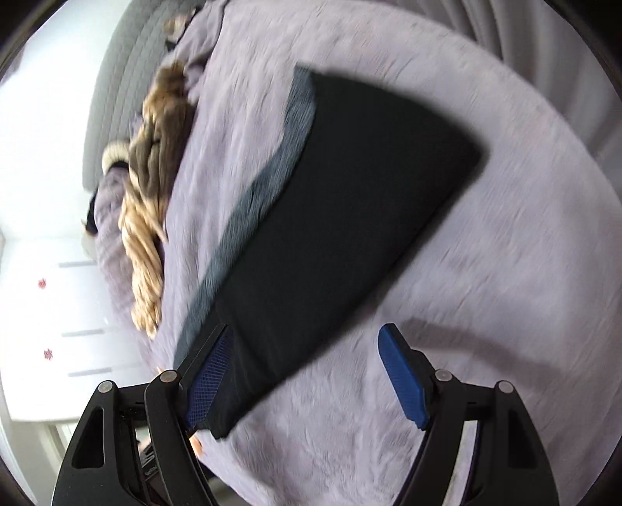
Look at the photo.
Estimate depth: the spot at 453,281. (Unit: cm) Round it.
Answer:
11
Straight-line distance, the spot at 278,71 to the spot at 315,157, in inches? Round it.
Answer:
5
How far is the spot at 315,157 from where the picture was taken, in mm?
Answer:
161
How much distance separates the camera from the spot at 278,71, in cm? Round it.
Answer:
18
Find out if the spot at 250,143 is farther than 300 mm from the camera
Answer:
no
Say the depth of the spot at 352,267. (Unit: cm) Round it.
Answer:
15
